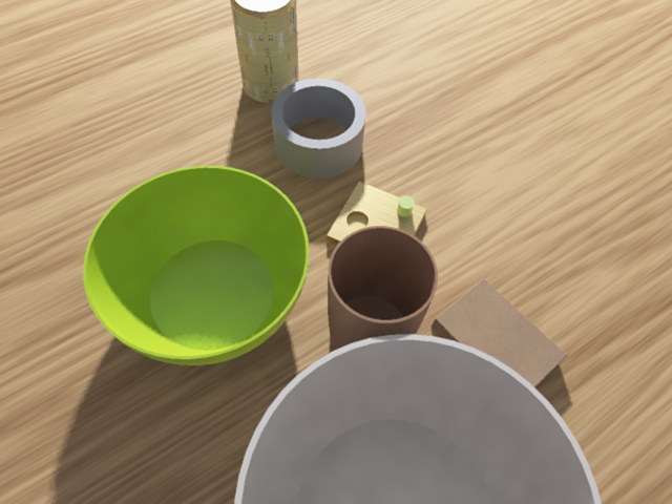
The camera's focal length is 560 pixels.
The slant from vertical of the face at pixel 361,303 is 89°.
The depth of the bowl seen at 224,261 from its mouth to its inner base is 3 inches.
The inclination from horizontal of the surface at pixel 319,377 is 87°.
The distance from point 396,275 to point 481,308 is 3 inches.
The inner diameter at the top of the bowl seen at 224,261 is 7 inches.
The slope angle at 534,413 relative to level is 88°.
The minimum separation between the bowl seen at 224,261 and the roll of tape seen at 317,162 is 3 inches.
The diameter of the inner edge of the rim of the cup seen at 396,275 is 3 inches.
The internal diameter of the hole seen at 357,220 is 1 inch.
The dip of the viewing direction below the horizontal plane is 60°.
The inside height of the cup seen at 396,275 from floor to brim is 4 inches.
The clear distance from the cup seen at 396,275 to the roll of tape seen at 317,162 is 6 inches.
